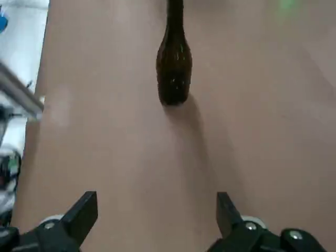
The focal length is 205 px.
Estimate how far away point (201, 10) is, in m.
0.749
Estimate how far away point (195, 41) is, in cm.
67.7
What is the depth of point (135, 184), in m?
0.470
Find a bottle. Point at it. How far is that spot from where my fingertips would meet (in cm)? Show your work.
Where the fingertips would meet: at (158, 195), depth ≈ 15.6 cm
Bottle: at (174, 68), depth ≈ 45.0 cm
Forward = object depth − fingertip depth = 45.0 − 15.6 = 29.4 cm
Right of the fingertips ≈ 2.0 cm
Down from the fingertips ≈ -18.5 cm
Straight-line distance = √(forward² + right² + down²) = √(29.4² + 2.0² + (-18.5)²) = 34.8 cm
